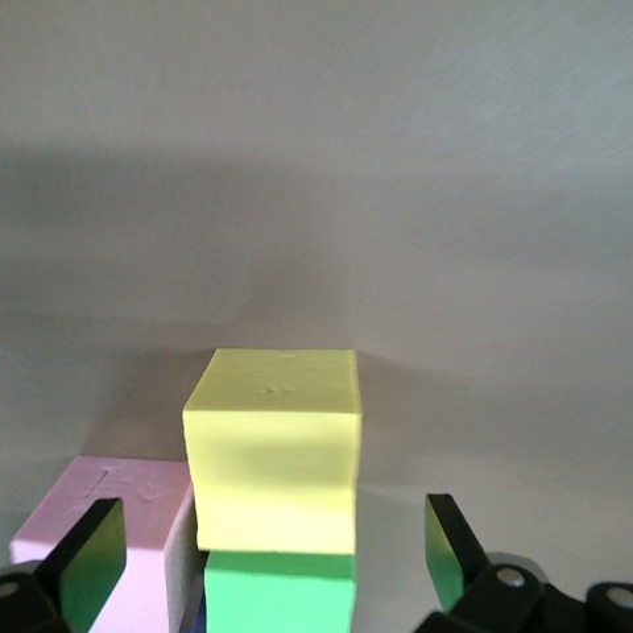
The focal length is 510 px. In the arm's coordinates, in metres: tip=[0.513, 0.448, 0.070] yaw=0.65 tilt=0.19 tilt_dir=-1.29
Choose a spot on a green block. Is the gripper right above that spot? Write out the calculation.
Green block: pixel (280, 586)
Spot straight below the gripper: (279, 483)
Offset right in the image ≈ 0.000 m
Offset up in the image ≈ -0.044 m
Image right, in the arm's axes = (cos(yaw), sin(yaw)) = (cos(0.65), sin(0.65)) = (0.796, 0.605)
Image up, in the arm's axes = (-sin(yaw), cos(yaw)) = (-0.605, 0.796)
Move = offset right × image right + offset up × image up = 0.000 × (0.796, 0.605) + (-0.044) × (-0.605, 0.796) = (0.027, -0.035) m
Target = tip + move = (0.513, 0.448) + (0.027, -0.035) = (0.540, 0.413) m
Distance to move = √(0.027² + (-0.035)²) = 0.044 m
Lined up (within 0.02 m)? 0.044 ≥ 0.02, so no
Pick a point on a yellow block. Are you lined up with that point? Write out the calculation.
Yellow block: pixel (274, 447)
Spot straight below the gripper: (279, 483)
Offset right in the image ≈ -0.001 m
Offset up in the image ≈ 0.014 m
Image right, in the arm's axes = (cos(yaw), sin(yaw)) = (cos(0.65), sin(0.65)) = (0.796, 0.605)
Image up, in the arm's axes = (-sin(yaw), cos(yaw)) = (-0.605, 0.796)
Move = offset right × image right + offset up × image up = -0.001 × (0.796, 0.605) + 0.014 × (-0.605, 0.796) = (-0.009, 0.011) m
Target = tip + move = (0.513, 0.448) + (-0.009, 0.011) = (0.504, 0.459) m
Distance to move = √((-0.009)² + 0.011²) = 0.014 m
Lined up (within 0.02 m)? 0.014 < 0.02, so yes
